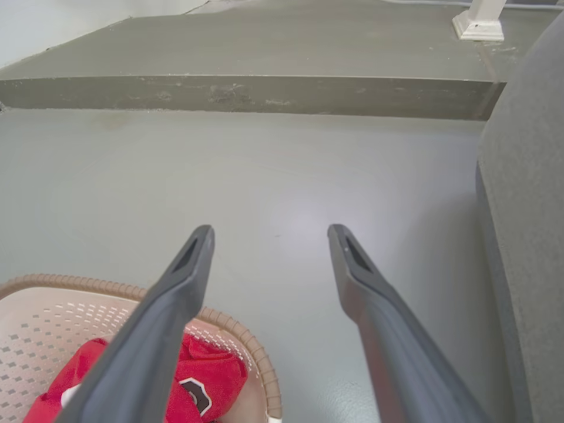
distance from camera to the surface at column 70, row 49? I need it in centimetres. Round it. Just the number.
57
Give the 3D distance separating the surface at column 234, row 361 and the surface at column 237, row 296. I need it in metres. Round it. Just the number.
0.10
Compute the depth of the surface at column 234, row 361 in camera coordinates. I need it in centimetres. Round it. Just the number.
26
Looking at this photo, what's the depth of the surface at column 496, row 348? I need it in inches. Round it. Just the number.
12
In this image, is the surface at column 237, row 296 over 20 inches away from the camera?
no
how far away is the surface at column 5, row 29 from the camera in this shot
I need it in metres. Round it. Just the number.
0.51
